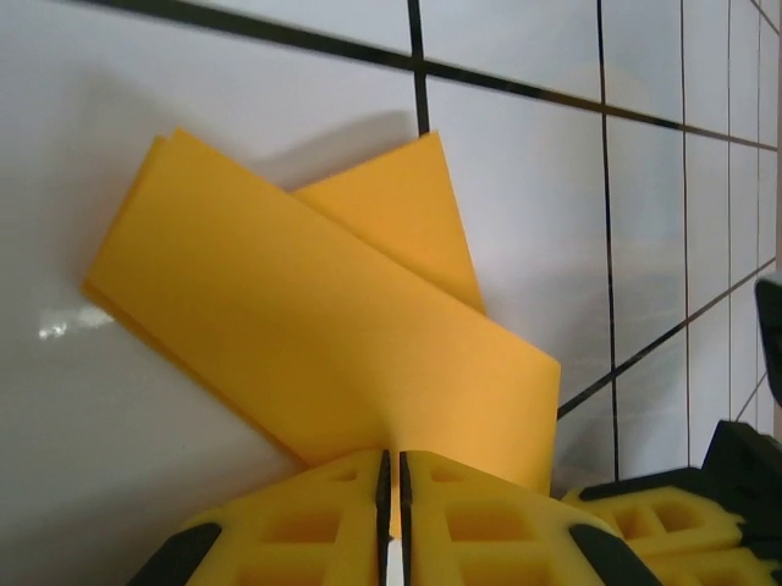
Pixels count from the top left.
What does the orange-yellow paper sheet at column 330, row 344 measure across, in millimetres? about 38 millimetres
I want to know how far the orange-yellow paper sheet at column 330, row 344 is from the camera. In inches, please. about 3.4 inches
